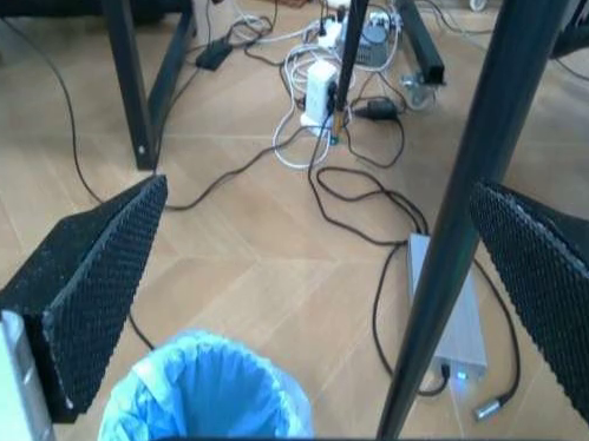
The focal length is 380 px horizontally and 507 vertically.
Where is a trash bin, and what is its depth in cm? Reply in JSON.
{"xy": [200, 387], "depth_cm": 55.3}
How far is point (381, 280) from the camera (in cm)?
89.6
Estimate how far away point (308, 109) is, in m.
1.225
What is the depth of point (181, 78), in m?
1.448
